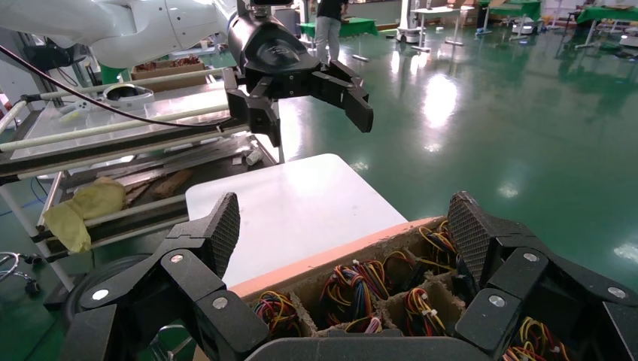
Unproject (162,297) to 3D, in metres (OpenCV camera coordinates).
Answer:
(-0.046, 0.033, 0.094)

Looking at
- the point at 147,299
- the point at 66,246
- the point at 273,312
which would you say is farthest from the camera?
the point at 66,246

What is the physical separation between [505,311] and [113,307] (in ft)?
0.311

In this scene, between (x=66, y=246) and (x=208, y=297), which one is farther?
(x=66, y=246)

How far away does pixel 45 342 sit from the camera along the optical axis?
1.385m

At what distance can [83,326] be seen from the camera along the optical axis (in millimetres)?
75

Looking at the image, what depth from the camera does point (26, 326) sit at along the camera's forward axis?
1456 millimetres

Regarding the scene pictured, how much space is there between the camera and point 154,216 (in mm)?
1492

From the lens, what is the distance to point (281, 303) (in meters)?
0.406

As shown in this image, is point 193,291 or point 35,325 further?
point 35,325

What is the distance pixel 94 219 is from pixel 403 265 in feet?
4.466

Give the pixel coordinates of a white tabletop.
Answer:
[301, 210]

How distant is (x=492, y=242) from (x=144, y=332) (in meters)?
0.112

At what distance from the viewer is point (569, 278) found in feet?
0.303

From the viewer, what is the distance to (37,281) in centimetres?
165.4

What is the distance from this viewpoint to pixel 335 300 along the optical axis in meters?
0.453

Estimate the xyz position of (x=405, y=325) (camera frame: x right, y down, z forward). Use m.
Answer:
(0.110, 0.185, 0.427)

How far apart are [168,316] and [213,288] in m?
0.025
